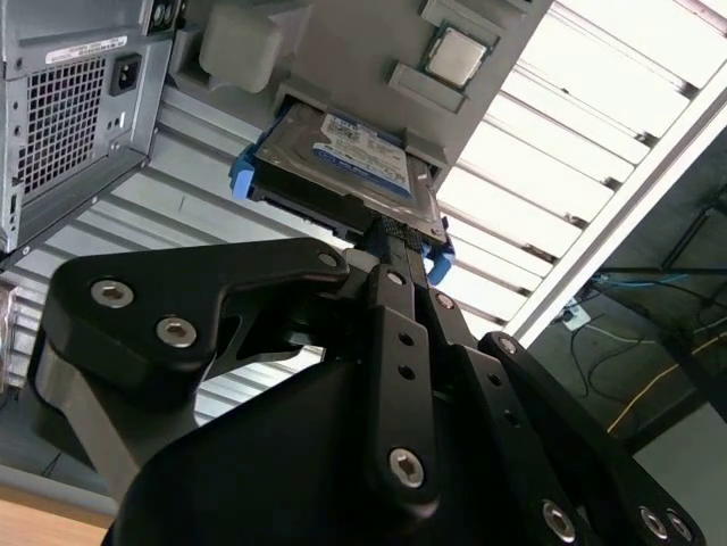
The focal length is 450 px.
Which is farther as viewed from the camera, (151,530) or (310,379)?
(310,379)

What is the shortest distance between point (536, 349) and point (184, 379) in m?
1.59

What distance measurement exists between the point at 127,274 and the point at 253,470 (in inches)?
1.64

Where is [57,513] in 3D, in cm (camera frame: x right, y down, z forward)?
(-108.3, 86.4, 158.7)

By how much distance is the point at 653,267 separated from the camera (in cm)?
126.2

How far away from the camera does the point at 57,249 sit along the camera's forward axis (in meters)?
0.42

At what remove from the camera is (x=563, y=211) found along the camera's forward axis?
1.249ft

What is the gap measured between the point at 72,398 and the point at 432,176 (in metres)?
0.28

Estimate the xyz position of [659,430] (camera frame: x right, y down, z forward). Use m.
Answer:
(1.090, 0.583, 1.630)

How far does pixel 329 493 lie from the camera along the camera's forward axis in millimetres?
63

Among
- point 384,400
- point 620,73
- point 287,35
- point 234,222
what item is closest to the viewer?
point 384,400

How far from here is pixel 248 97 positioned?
0.34m

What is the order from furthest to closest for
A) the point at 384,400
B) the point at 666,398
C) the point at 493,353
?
the point at 666,398, the point at 493,353, the point at 384,400

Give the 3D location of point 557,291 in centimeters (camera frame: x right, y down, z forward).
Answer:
(18.3, 1.9, 42.1)

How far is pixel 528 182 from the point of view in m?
0.37

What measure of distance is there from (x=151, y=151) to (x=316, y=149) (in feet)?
0.64

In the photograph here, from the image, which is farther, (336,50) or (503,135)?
(503,135)

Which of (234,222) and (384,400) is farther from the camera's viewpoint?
(234,222)

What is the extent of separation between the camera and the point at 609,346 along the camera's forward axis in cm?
148.8

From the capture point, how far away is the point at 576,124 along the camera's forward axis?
0.34m

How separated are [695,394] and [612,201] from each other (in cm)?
160.3

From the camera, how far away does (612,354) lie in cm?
150.3
